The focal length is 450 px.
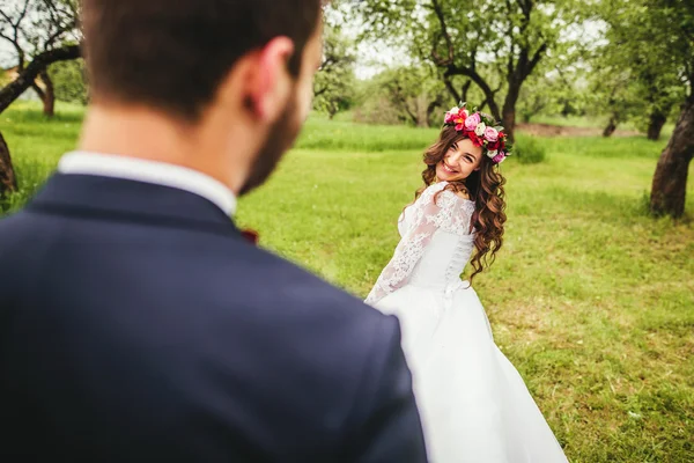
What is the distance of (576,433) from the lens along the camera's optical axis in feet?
12.4

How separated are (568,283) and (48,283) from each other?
6.85 meters

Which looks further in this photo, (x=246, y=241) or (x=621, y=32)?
(x=621, y=32)

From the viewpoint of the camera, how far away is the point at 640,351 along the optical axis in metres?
4.93

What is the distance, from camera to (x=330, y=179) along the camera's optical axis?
41.6ft

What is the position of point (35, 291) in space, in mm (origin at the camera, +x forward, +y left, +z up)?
(612, 420, -80)

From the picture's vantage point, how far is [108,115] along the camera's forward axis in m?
0.70

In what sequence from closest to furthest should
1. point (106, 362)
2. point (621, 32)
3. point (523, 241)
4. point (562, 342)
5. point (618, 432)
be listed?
point (106, 362) → point (618, 432) → point (562, 342) → point (523, 241) → point (621, 32)

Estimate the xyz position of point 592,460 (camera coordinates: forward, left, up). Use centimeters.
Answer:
(352, -190, -177)

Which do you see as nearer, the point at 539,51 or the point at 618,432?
the point at 618,432

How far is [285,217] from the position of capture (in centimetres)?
905

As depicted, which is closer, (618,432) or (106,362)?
(106,362)

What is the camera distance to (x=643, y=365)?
4.69m

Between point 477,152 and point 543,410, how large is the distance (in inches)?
92.9

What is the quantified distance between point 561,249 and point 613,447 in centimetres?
464

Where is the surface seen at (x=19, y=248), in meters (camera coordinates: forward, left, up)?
(0.63, 0.46, -0.02)

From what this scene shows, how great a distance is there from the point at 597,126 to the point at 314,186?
36932mm

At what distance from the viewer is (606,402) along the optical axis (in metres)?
4.12

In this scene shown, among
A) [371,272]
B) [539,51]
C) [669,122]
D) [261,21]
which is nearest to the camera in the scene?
[261,21]

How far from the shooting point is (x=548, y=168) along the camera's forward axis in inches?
575

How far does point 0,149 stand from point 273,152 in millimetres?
8136

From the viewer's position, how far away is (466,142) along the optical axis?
3393 mm

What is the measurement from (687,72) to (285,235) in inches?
316
